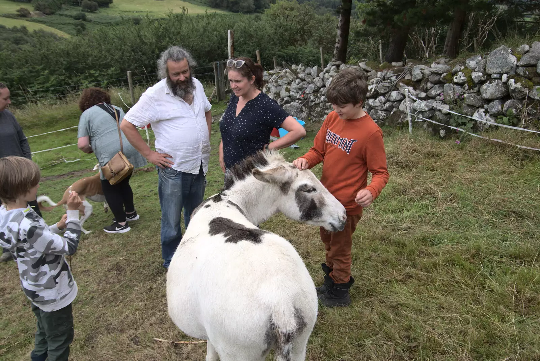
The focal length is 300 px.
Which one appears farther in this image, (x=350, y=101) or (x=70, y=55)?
(x=70, y=55)

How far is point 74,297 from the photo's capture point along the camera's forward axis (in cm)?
211

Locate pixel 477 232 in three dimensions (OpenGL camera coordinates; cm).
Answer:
(246, -61, -356)

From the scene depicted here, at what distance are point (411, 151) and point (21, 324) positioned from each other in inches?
242

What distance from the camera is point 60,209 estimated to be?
5430 millimetres

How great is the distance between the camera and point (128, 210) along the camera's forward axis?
16.0ft

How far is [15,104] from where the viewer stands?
1186 cm

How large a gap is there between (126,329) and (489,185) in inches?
196

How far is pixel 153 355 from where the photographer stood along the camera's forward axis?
2.60 meters

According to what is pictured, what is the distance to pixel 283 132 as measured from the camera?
7.71 metres

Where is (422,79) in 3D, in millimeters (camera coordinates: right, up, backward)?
(3578, 2357, -7051)

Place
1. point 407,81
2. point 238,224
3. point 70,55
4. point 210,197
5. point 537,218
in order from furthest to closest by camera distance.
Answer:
point 70,55, point 407,81, point 537,218, point 210,197, point 238,224

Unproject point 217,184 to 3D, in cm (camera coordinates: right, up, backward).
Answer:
(-103, -7, -588)

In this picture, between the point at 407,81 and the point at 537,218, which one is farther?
the point at 407,81

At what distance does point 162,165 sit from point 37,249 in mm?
1279

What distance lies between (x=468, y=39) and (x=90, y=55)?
16505mm

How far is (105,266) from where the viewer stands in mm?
3949

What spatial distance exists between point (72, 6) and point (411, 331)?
6593 centimetres

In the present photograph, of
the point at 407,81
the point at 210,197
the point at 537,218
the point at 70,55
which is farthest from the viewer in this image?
the point at 70,55

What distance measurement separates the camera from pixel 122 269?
3867 mm

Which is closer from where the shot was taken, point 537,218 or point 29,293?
point 29,293

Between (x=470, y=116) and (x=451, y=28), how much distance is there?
4322 millimetres

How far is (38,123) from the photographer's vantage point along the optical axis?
10344mm
